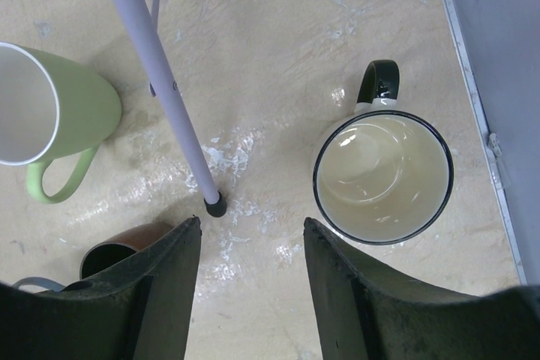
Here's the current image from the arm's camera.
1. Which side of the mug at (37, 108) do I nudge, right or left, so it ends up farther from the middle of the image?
Right
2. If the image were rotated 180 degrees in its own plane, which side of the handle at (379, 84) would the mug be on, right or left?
Right
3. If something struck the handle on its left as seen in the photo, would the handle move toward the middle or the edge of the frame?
The edge
